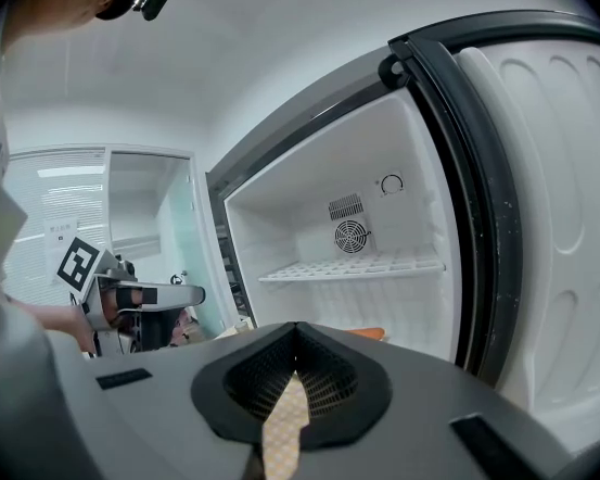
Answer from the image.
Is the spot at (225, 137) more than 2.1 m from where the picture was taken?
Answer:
No
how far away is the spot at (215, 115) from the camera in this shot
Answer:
It's 156.6 cm away.
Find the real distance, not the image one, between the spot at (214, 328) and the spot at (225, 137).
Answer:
It's about 221.3 cm.
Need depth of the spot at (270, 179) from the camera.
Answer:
It's about 27.2 cm away.
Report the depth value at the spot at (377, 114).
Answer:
Roughly 14.4 cm.
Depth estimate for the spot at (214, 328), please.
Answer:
It's 176.5 cm away.
